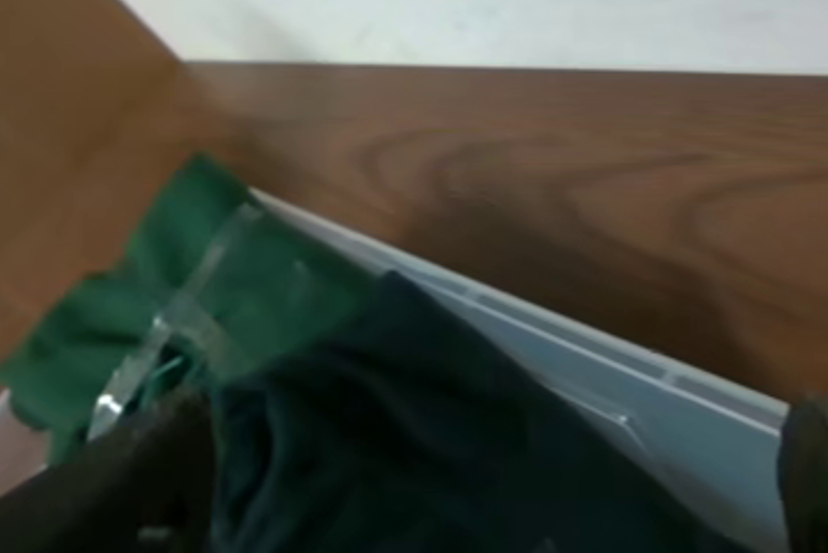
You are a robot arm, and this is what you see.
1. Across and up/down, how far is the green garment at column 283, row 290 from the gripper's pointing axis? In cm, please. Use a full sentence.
To center the green garment at column 283, row 290 on the tool axis, the gripper moves 8.7 centimetres left and 9.4 centimetres down.
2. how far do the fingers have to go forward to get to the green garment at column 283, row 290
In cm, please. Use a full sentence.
The forward distance from the fingertips along the gripper's axis to the green garment at column 283, row 290 is 17.9 centimetres.
